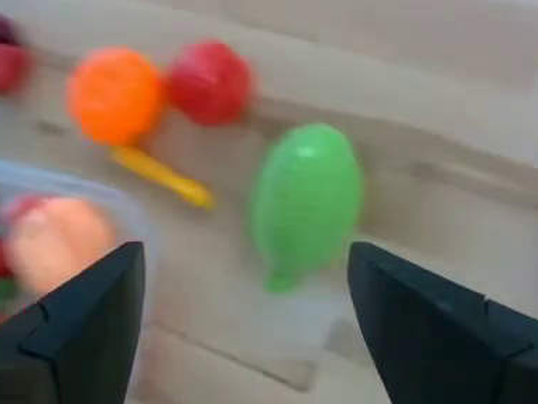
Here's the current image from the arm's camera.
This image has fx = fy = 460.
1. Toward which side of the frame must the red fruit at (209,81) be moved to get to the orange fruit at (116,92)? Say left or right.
left
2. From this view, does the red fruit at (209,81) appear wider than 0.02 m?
yes
